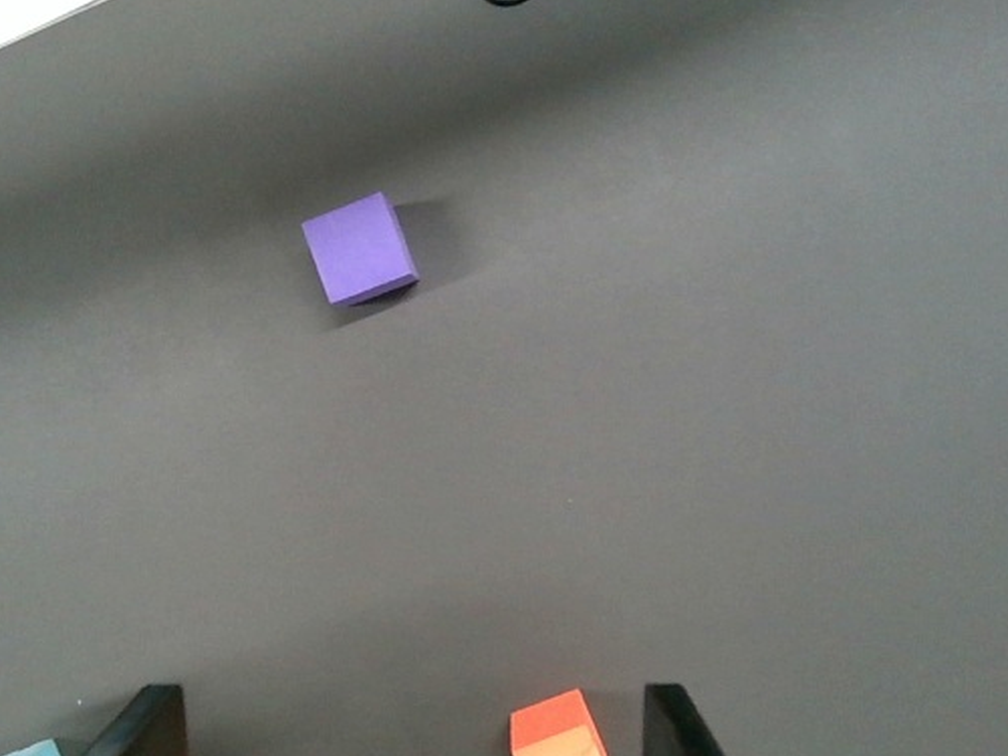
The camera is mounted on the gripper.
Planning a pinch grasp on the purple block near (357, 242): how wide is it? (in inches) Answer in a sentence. The estimated width of the purple block near (357, 242) is 2.5 in.
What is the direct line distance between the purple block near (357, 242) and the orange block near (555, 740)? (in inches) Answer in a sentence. The straight-line distance between the purple block near (357, 242) and the orange block near (555, 740) is 15.5 in.
